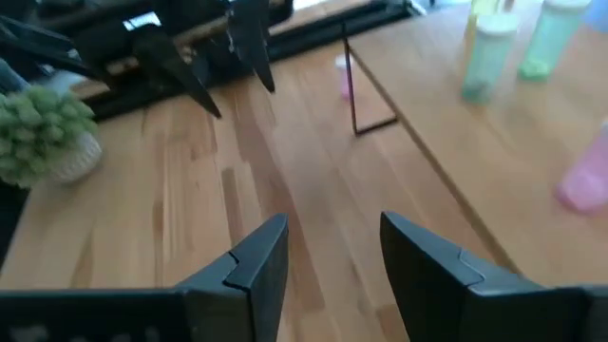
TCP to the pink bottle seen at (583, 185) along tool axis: 0.08 m.
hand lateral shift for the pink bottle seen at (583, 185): Right 0.16 m.
